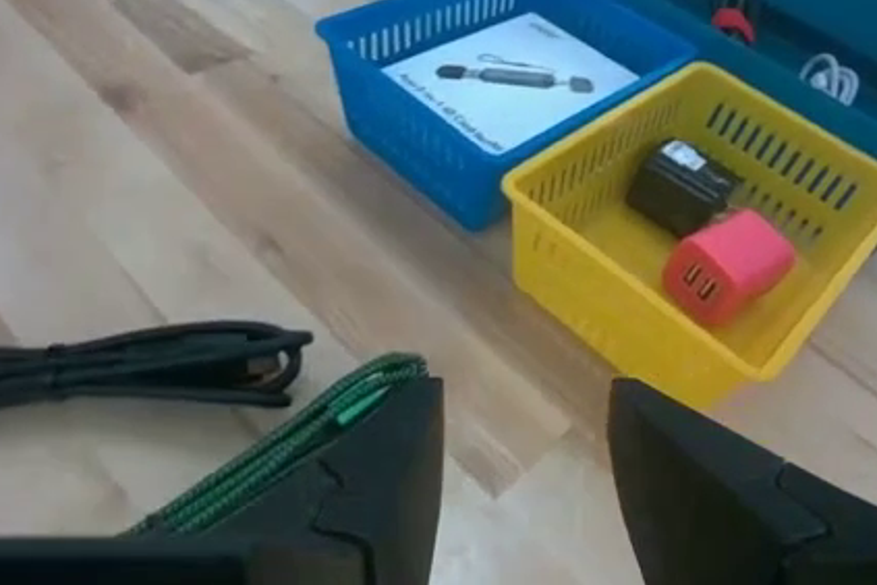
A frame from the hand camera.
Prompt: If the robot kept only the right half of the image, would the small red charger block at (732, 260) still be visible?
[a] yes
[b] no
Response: [a]

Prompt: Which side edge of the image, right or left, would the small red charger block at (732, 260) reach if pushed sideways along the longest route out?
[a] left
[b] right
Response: [a]

